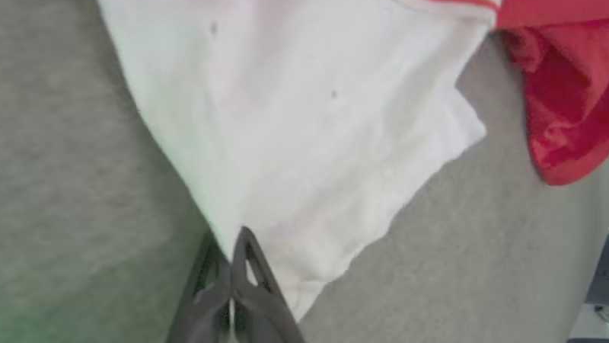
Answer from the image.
Query: what is distance between the spot at (123,177) and the spot at (391,341)
Measure in millimetres. Leave out the unit.
Result: 123
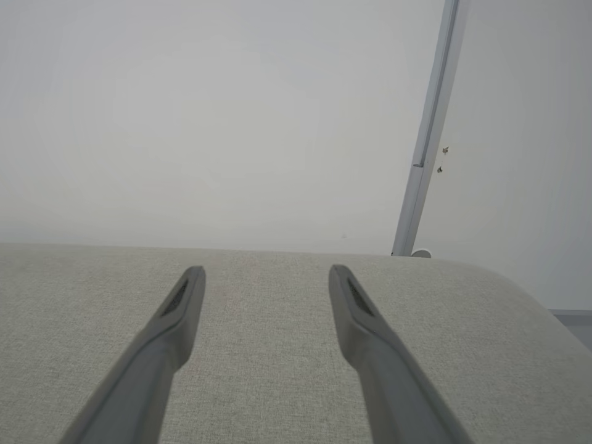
Query: what is distance between the spot at (577,267) and the spot at (449,288)
Measure in millimetres. Leave out the unit.
Result: 589
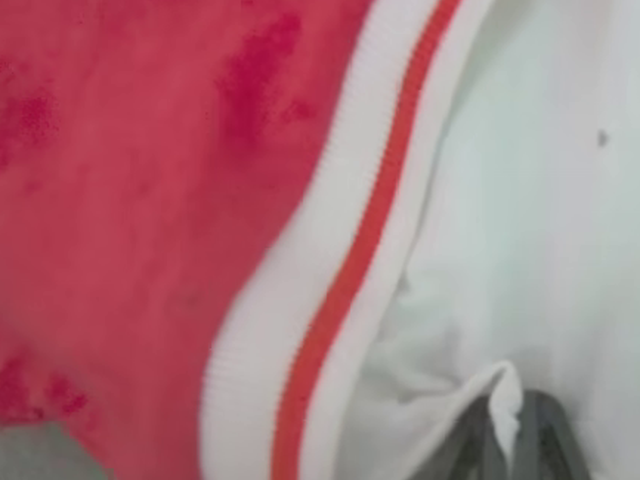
Query: what is distance between the spot at (525,313) and the spot at (617,132)
Measure in millimetres. Leave out the unit.
Result: 28
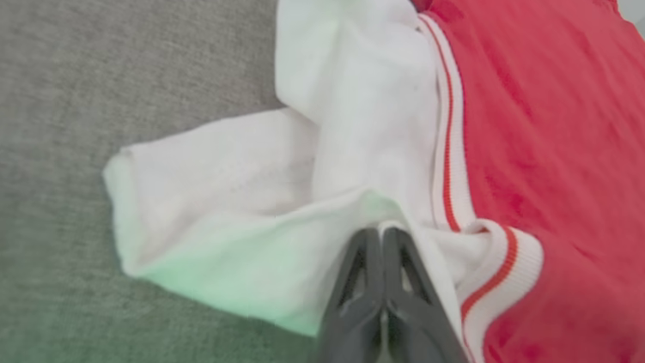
Query: what is distance between the garment located at (591,239) and the spot at (192,39)
Measure in millimetres. Leave out the unit.
Result: 161
